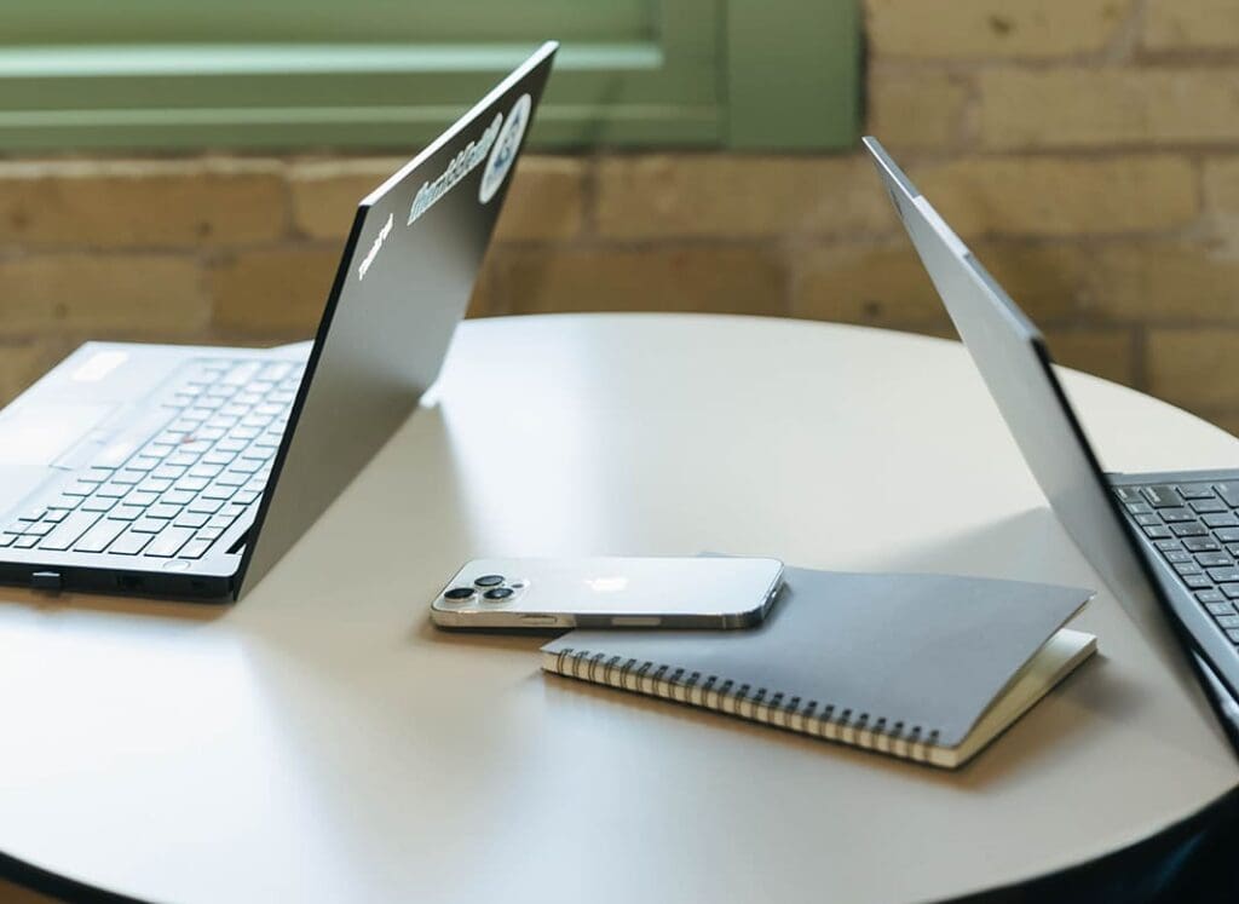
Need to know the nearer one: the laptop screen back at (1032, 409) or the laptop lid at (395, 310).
The laptop screen back.

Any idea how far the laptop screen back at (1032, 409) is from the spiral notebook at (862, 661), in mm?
Approximately 124 millimetres.

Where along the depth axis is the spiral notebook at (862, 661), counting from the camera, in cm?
Approximately 98.3 centimetres.

